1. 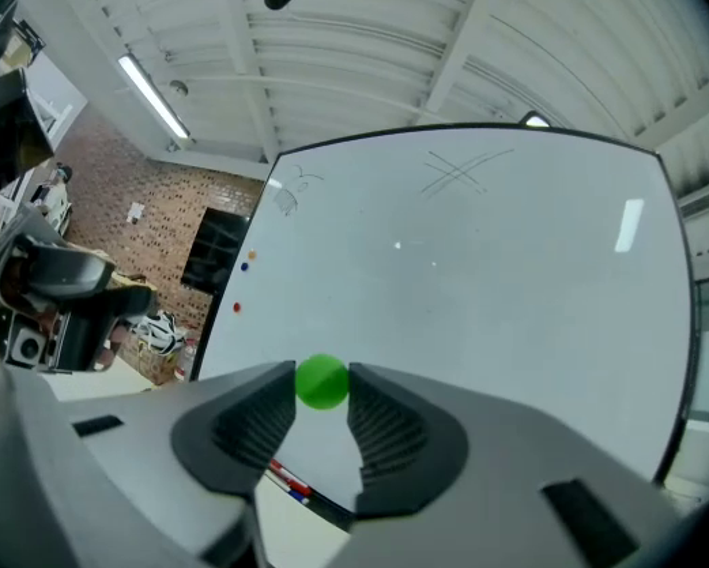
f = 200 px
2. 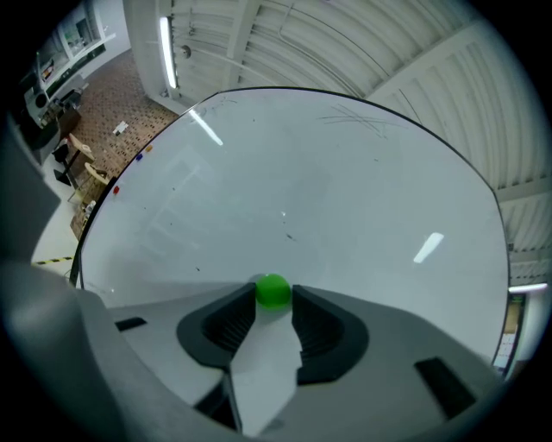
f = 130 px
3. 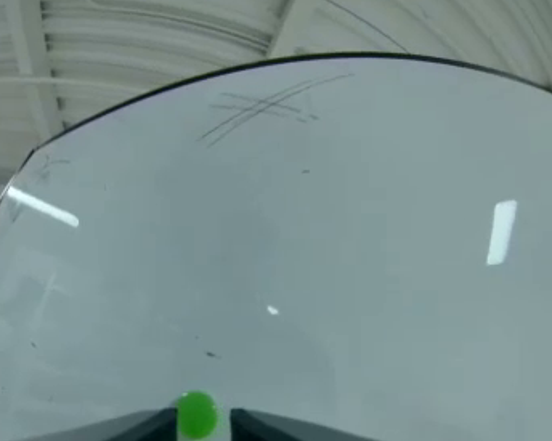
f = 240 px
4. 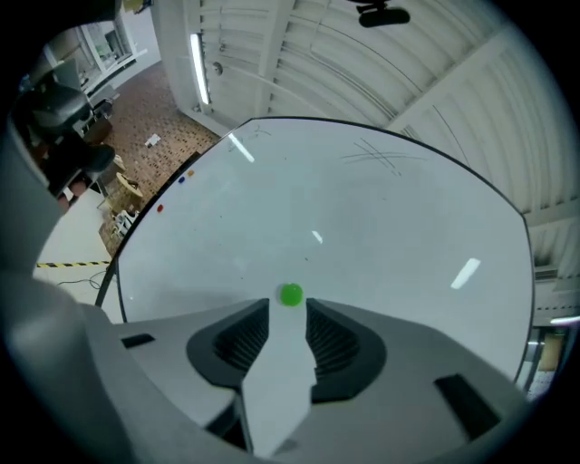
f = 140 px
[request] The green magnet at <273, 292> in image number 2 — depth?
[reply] 0.104 m
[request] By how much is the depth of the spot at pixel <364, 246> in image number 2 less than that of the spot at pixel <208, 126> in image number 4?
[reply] 2.120 m
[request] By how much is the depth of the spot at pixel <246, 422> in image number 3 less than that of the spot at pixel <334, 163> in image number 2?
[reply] 0.084 m
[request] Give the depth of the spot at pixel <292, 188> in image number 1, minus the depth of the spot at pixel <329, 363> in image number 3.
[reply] 0.442 m
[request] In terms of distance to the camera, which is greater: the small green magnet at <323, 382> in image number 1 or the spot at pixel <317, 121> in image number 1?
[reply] the spot at pixel <317, 121> in image number 1
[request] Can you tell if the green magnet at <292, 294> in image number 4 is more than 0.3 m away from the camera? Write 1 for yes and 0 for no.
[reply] 0
